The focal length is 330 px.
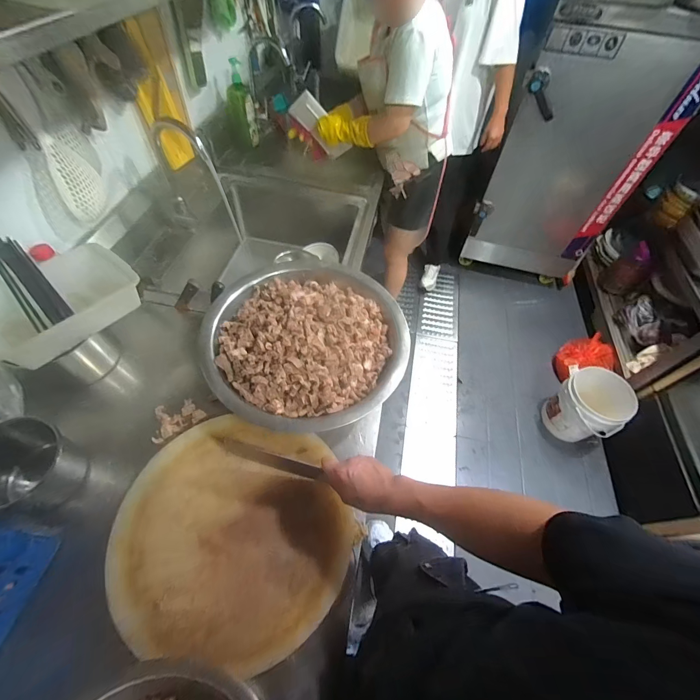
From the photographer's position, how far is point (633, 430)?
1284 millimetres

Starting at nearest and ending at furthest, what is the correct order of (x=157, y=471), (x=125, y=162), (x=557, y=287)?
(x=157, y=471) < (x=125, y=162) < (x=557, y=287)

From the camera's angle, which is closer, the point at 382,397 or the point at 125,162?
the point at 382,397

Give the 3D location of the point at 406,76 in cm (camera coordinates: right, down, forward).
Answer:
(16.8, -81.1, 99.4)

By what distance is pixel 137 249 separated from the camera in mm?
955

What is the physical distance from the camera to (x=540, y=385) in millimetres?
1631

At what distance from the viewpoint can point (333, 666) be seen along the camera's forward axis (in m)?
0.492

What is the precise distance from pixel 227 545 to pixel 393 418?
104.3 cm

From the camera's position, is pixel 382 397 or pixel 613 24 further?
pixel 613 24

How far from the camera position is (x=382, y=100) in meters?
1.095

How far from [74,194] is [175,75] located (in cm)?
51.5

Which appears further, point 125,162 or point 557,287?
point 557,287

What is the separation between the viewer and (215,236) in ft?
4.503

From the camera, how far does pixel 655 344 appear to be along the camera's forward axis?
145.1 cm

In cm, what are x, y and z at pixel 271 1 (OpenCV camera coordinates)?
(-32.5, -144.2, 139.6)

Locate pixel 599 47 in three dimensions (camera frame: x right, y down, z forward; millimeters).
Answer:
(871, -1051, 1168)

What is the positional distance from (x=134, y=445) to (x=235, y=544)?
34.4cm

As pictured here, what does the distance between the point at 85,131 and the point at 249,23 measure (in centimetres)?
95.6

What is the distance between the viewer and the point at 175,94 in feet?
3.162

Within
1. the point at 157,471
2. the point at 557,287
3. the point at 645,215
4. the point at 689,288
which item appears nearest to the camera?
the point at 157,471

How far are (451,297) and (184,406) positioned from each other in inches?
64.36

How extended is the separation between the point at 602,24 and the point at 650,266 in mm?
1028

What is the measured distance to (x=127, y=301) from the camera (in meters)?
0.692
